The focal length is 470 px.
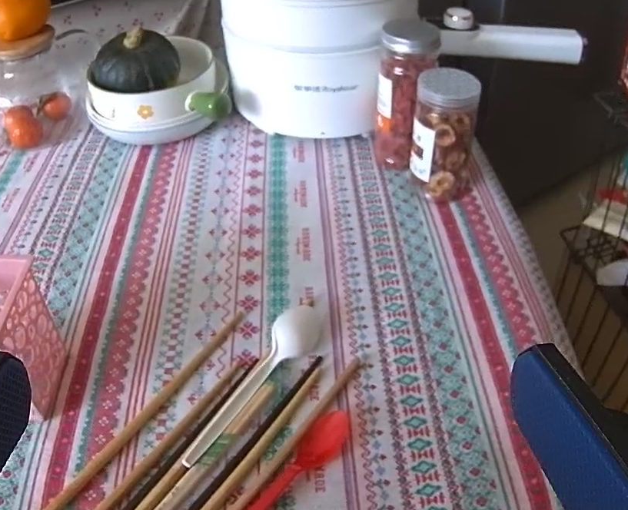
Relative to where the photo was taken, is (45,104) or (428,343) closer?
(428,343)

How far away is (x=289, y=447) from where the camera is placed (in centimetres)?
36.2

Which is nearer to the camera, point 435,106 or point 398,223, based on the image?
point 435,106

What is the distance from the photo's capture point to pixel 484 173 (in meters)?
0.59

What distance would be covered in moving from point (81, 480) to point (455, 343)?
0.29 metres

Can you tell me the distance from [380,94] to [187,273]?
25.8cm

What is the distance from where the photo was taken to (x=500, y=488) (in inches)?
13.08

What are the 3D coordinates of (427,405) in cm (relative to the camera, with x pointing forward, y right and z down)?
(38.9, 8.1, 10.7)

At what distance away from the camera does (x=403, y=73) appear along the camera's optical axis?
52.0 cm

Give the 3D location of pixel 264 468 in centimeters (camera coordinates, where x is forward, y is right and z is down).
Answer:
(35.1, -3.0, 13.9)

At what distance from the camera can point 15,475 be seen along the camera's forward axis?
33.5 cm

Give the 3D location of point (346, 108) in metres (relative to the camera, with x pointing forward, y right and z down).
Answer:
(0.588, 0.035, -0.154)

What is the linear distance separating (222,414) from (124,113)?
0.36 metres

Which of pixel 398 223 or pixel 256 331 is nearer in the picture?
pixel 256 331

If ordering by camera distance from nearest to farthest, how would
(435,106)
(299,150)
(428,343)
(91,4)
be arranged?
(428,343) → (435,106) → (299,150) → (91,4)

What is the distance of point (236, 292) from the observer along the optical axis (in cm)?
47.2

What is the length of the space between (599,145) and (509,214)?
68.7cm

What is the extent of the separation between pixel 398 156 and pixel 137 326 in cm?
31.2

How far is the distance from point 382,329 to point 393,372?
0.140 feet

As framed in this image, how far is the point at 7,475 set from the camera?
334 mm

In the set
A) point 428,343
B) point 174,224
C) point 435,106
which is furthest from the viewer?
point 174,224

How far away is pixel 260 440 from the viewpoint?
0.37 meters

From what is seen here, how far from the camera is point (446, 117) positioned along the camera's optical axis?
1.606 feet
